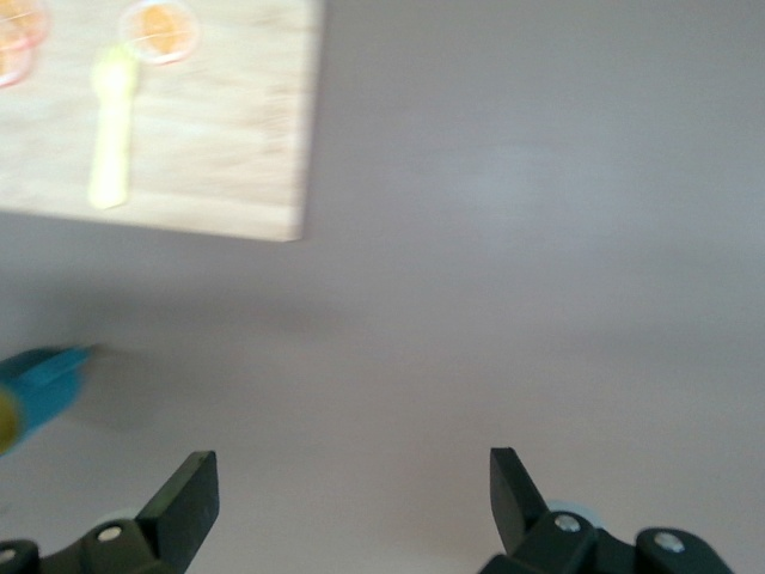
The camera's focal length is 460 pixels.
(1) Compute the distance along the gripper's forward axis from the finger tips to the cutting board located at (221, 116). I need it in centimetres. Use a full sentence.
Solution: The axial distance from the jaws to the cutting board located at (221, 116) is 32.3 centimetres.
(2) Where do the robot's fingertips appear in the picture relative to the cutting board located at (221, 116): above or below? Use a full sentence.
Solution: In the picture, the robot's fingertips are below the cutting board located at (221, 116).
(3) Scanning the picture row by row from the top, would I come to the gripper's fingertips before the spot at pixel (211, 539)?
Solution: Yes.
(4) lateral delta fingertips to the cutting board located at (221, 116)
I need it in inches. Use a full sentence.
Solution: I need to move sideways to line up with the cutting board located at (221, 116), and the move is 5.9 inches left.
